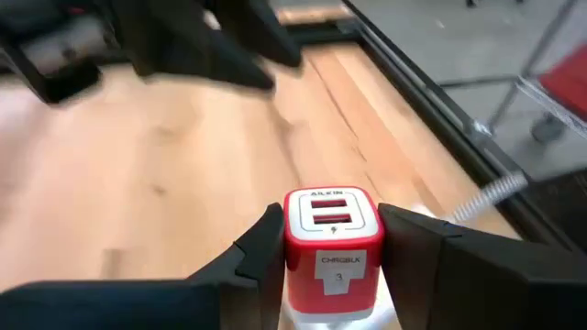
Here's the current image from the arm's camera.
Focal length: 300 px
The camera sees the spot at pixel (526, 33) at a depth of 233.3cm.
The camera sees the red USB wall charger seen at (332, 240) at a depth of 9.0cm.
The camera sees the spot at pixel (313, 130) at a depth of 36.7cm.
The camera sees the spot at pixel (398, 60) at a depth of 46.0cm.
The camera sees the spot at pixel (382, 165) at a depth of 32.8cm.
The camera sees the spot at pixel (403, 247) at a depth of 7.6cm.
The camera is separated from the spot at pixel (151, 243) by 25.9cm.
